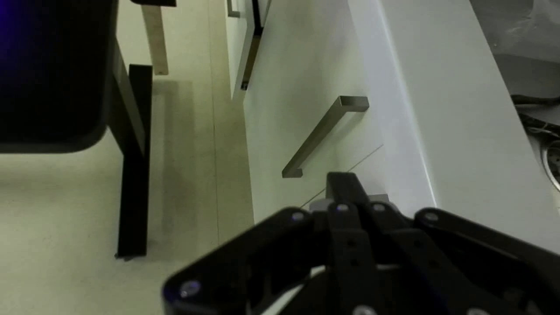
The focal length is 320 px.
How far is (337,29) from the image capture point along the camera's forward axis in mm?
422

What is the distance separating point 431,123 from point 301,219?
0.524 feet

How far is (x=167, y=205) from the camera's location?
1049mm

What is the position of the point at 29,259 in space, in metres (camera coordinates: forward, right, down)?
(0.897, -0.706, 0.280)

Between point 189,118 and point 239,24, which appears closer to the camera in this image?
point 239,24

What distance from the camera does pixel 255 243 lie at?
0.104 m

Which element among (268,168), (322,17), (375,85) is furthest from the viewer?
(268,168)

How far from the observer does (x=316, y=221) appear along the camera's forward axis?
12.8 cm

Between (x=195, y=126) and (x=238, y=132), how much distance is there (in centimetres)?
15.6

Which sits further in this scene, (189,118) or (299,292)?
(189,118)

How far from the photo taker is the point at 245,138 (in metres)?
1.202

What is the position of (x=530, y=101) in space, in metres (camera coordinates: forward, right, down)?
(0.485, 0.375, -0.086)

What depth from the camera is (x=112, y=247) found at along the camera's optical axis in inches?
37.87

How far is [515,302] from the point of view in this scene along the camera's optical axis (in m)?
0.097

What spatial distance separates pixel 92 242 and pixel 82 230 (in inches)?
1.83

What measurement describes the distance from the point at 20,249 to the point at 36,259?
0.053 m

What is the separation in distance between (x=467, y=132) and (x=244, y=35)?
73.6 cm

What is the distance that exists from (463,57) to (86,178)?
1075 mm

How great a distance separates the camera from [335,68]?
0.430m

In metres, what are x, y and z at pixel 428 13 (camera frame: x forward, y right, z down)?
(0.275, 0.125, -0.124)

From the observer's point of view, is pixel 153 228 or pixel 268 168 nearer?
pixel 268 168

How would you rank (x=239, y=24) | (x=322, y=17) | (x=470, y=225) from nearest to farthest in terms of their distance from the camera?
(x=470, y=225)
(x=322, y=17)
(x=239, y=24)

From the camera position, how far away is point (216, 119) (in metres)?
1.196
